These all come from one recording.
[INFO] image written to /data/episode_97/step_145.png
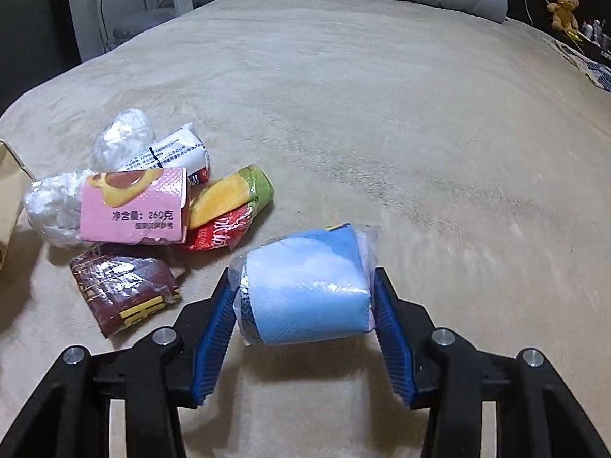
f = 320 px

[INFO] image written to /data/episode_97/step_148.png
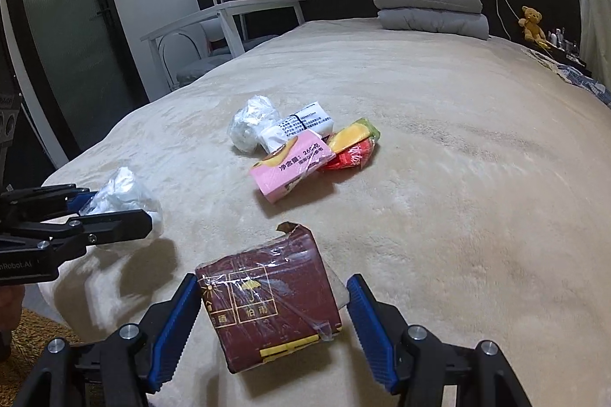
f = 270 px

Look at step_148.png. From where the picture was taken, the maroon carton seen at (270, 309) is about 4.0 inches away.
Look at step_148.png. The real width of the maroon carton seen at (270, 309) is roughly 2.1 inches.
